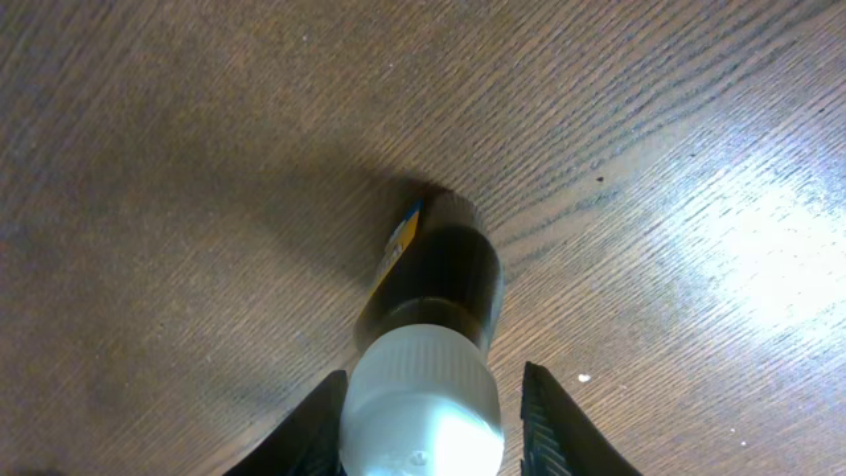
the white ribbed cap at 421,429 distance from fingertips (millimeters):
26
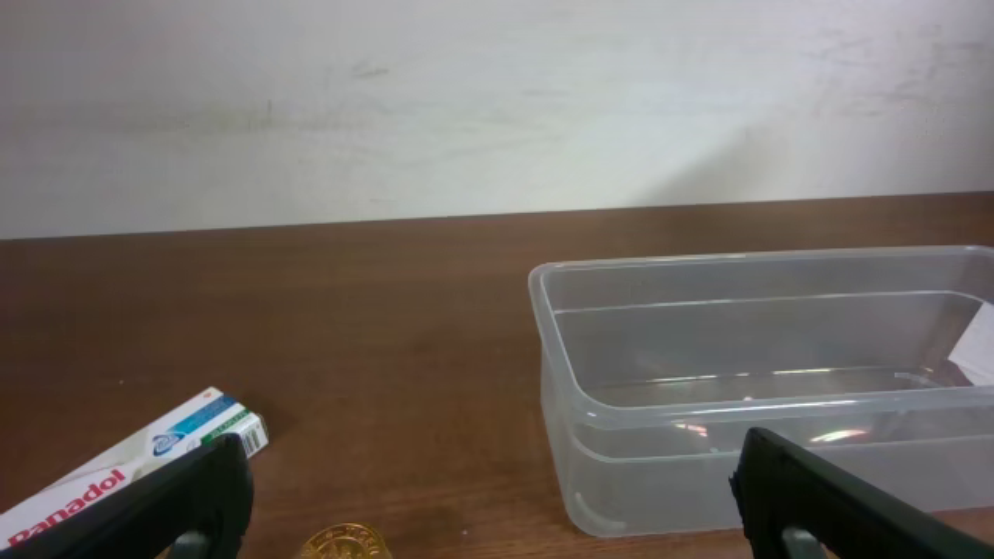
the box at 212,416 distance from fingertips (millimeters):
273
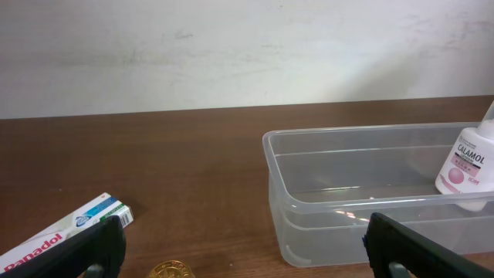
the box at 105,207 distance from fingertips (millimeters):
273
